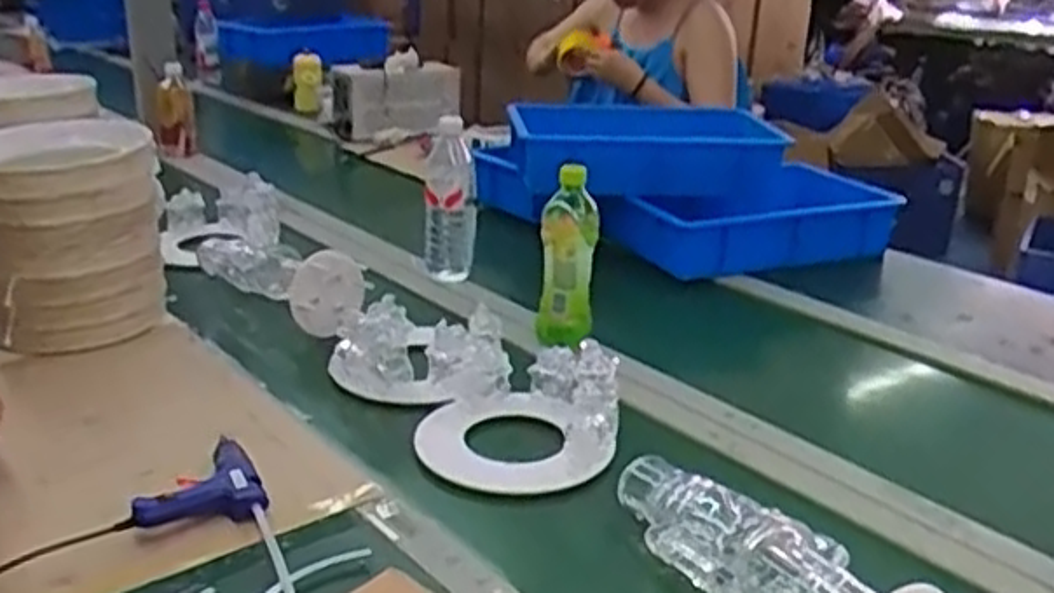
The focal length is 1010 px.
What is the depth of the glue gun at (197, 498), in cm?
87.3
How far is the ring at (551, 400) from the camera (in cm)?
98.2
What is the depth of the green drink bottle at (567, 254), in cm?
119.9
